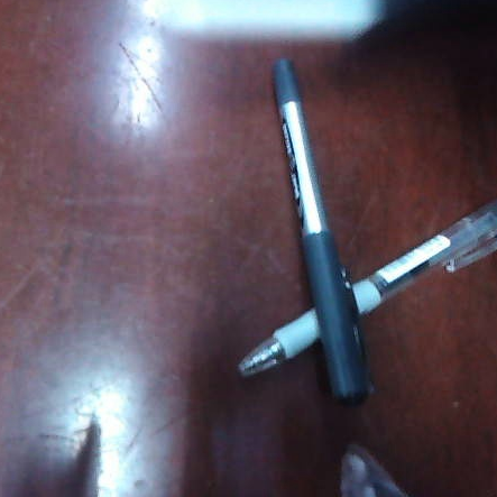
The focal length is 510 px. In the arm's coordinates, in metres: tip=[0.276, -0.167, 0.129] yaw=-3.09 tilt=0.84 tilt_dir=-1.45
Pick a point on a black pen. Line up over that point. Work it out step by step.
Black pen: pixel (331, 290)
Going straight down, the gripper lands at: (188, 457)
Gap right in the image ~ 0.049 m
Gap up in the image ~ 0.055 m
Image right, in the arm's axes = (cos(yaw), sin(yaw)) = (cos(-3.09), sin(-3.09)) = (-0.999, -0.052)
Image up, in the arm's axes = (-sin(yaw), cos(yaw)) = (0.052, -0.999)
Move = gap right * image right + gap up * image up = 0.049 * (-0.999, -0.052) + 0.055 * (0.052, -0.999) = (-0.046, -0.057) m
New position = tip + move = (0.276, -0.167) + (-0.046, -0.057) = (0.230, -0.224) m
Distance to move = sqrt((-0.046)**2 + (-0.057)**2) = 0.073 m
Lined up to begin with (within 0.02 m)? 0.073 >= 0.02, so no
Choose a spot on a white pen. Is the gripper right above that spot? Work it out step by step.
White pen: pixel (490, 228)
Going straight down, the gripper lands at: (188, 457)
Gap right in the image ~ 0.111 m
Gap up in the image ~ 0.083 m
Image right, in the arm's axes = (cos(yaw), sin(yaw)) = (cos(-3.09), sin(-3.09)) = (-0.999, -0.052)
Image up, in the arm's axes = (-sin(yaw), cos(yaw)) = (0.052, -0.999)
Move = gap right * image right + gap up * image up = 0.111 * (-0.999, -0.052) + 0.083 * (0.052, -0.999) = (-0.107, -0.089) m
New position = tip + move = (0.276, -0.167) + (-0.107, -0.089) = (0.169, -0.256) m
Distance to move = sqrt((-0.107)**2 + (-0.089)**2) = 0.139 m
Lined up (within 0.02 m)? 0.139 >= 0.02, so no
